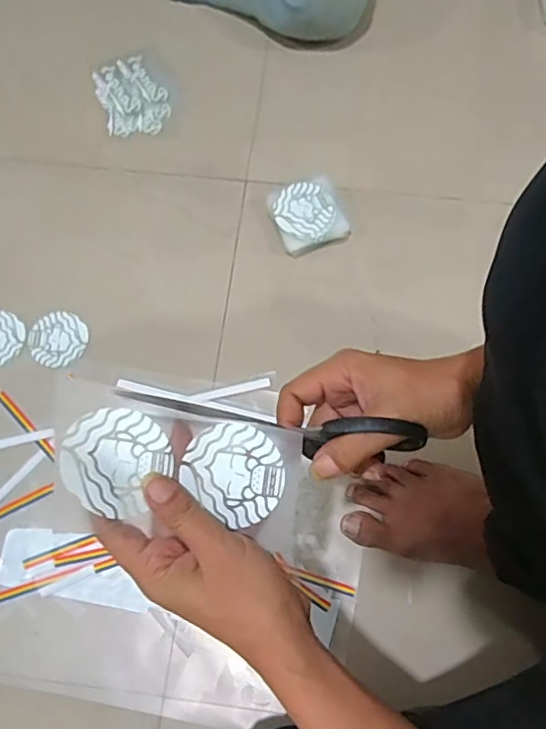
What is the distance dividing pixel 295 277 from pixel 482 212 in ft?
0.780

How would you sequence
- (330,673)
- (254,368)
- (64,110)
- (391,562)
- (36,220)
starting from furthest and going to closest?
(64,110), (36,220), (254,368), (391,562), (330,673)

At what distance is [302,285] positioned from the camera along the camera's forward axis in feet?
2.299

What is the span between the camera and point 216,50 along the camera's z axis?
0.845 meters

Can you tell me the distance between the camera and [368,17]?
0.856m

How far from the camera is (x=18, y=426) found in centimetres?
65.3

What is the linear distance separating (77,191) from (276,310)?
0.954 feet

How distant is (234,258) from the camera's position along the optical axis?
71.8cm

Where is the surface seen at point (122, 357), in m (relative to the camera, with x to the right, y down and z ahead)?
(-0.171, -0.002, 0.688)

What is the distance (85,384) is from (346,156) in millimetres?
408

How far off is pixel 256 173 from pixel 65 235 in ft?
0.788

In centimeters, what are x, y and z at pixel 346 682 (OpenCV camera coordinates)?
(4.5, 19.2, 32.2)

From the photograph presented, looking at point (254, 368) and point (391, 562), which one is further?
point (254, 368)

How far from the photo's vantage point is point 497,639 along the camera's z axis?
52.4 centimetres

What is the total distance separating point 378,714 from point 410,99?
2.400 ft

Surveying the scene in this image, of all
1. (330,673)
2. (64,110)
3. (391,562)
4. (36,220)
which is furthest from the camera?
(64,110)

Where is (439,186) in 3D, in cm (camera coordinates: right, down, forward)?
(20.0, -20.3, 75.1)

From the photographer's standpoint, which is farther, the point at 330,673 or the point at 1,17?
the point at 1,17

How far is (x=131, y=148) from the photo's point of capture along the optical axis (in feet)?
2.612

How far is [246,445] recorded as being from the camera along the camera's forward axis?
378 mm

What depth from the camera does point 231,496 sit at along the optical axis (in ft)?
1.229

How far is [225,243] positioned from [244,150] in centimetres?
12.8
